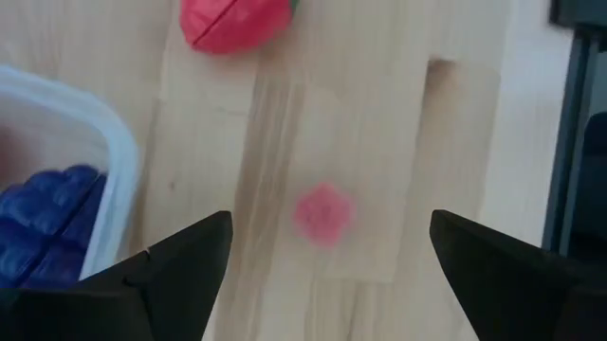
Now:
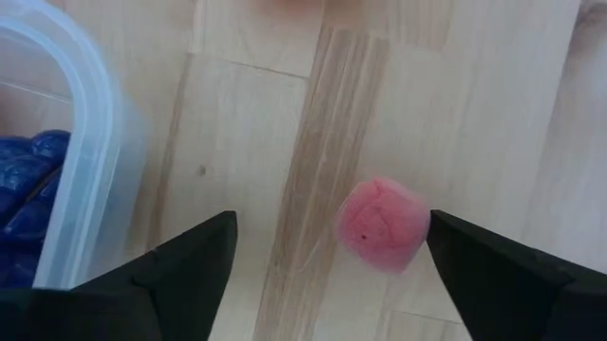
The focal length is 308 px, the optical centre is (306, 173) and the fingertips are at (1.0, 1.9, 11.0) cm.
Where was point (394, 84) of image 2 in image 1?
[310, 116]
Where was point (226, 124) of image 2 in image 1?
[189, 150]
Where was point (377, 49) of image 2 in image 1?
[297, 92]
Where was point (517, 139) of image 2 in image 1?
[395, 151]
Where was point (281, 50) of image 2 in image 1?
[227, 94]
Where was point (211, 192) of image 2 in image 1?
[181, 201]
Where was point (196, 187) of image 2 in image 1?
[168, 198]
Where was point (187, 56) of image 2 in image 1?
[157, 102]
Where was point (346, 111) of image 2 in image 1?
[277, 136]
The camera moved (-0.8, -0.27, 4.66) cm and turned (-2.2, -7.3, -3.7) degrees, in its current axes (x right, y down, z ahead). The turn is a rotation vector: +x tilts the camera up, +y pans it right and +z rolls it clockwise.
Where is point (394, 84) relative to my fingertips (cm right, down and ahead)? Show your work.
Match in image 1: (310, 116)
Lens distortion: small
With the camera's turn undone = (310, 116) rotated by (2.2, 7.3, 3.7) degrees = (354, 105)
Disparity in x = 354 - 394 = -40 px
Pixels from centre = 354 - 306 = 48 px
Depth = (focal length * move right - pixels from centre * move ahead) / disparity = (308 * (-0.8) - 48 * 4.66) / (-40) = (-246.4 - 223.68) / (-40) = -470.08 / (-40) = 11.8 cm
Right of the camera = (x - centre x) * depth / focal length = (394 - 306) * 11.8 / 308 = 3.4 cm
Down from the camera = (y - centre y) * depth / focal length = (84 - 173) * 11.8 / 308 = -3.4 cm
From the fingertips = (right, down, depth) - fingertips = (3.4, -3.4, 11.8) - (1.0, 1.9, 11.0) = (2.4, -5.3, 0.8) cm
If I closed now, would that point be between the fingertips? no
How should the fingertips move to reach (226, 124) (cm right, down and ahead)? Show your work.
Match in image 1: (189, 150)
Lens distortion: small
With the camera's turn undone = (189, 150) rotated by (2.2, 7.3, 3.7) degrees = (234, 133)
Disparity in y = 133 - 124 = 9 px, too small to triangulate
Depth: about 11.6 cm
Right of the camera = (x - centre x) * depth / focal length = (226 - 306) * 11.6 / 308 = -3.0 cm
Down from the camera = (y - centre y) * depth / focal length = (124 - 173) * 11.6 / 308 = -1.8 cm
From the fingertips = (right, down, depth) - fingertips = (-3.0, -1.8, 11.6) - (1.0, 1.9, 11.0) = (-4.0, -3.7, 0.6) cm
If I closed now, would that point be between the fingertips? no
